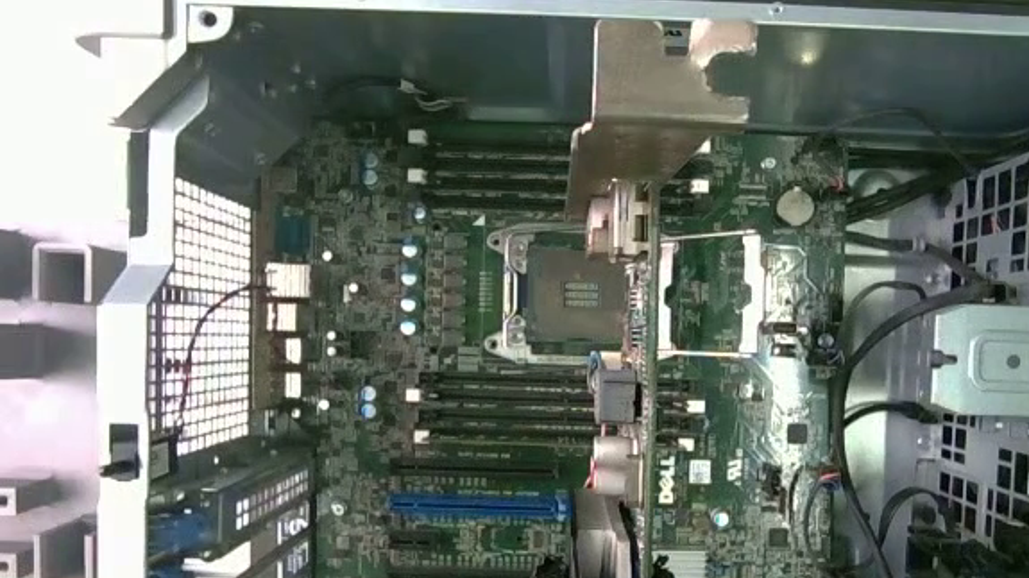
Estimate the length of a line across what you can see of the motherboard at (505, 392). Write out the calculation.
Actual size ~ 28.9 cm
Opposite edges: (289, 395), (826, 389)
Size in the image = sqrt((826 - 289)**2 + (395 - 389)**2) = 537 px
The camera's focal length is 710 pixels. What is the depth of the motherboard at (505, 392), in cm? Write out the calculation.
Distance from the camera = focal length * actual size / size in the image = 710 * 28.9 / 537 = 38.2 cm
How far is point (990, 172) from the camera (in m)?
0.356
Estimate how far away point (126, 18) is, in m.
0.229
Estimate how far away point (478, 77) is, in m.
0.316
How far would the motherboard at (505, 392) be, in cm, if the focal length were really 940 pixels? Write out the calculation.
Distance from the camera = focal length * actual size / size in the image = 940 * 28.9 / 537 = 50.6 cm
